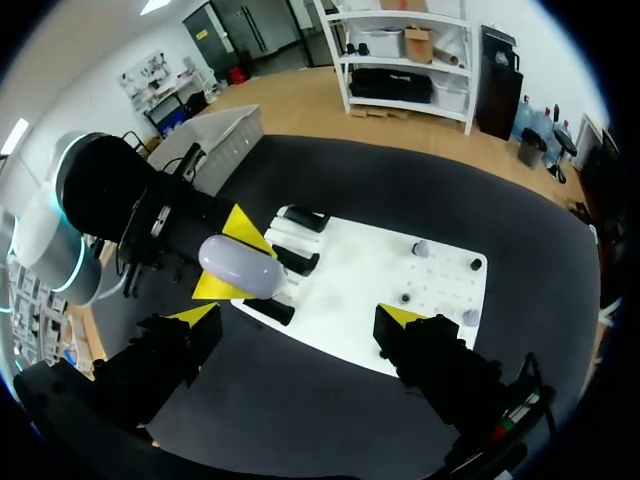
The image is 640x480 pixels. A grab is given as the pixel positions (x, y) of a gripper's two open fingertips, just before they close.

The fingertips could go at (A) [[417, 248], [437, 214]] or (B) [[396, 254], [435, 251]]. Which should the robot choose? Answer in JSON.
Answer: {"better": "B", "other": "finger_hits_object"}

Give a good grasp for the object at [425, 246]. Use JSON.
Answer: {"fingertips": [[404, 250], [433, 265]]}

